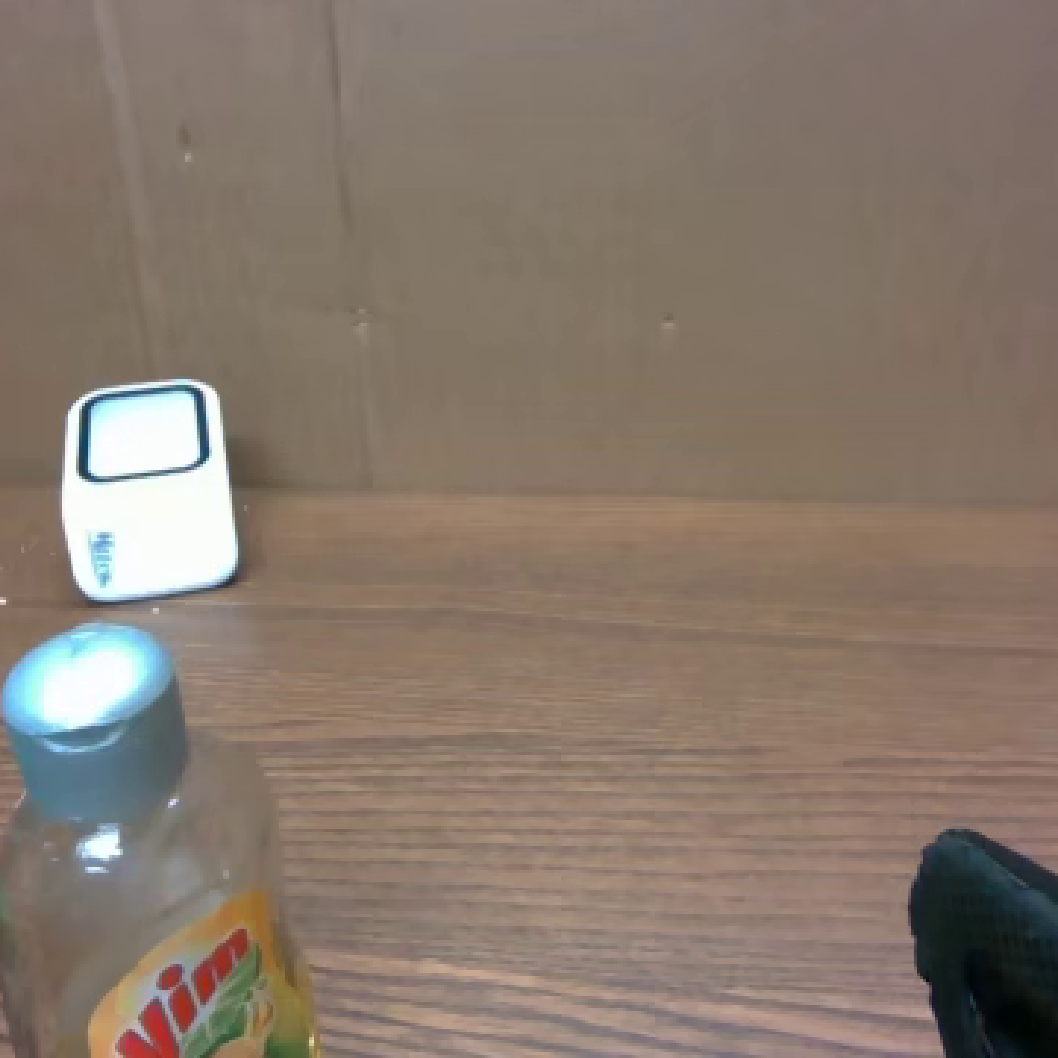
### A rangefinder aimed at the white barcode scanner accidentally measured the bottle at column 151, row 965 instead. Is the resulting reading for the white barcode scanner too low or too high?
Too low

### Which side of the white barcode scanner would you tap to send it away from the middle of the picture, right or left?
Right

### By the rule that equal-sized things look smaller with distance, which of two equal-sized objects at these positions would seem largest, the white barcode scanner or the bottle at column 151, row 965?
The bottle

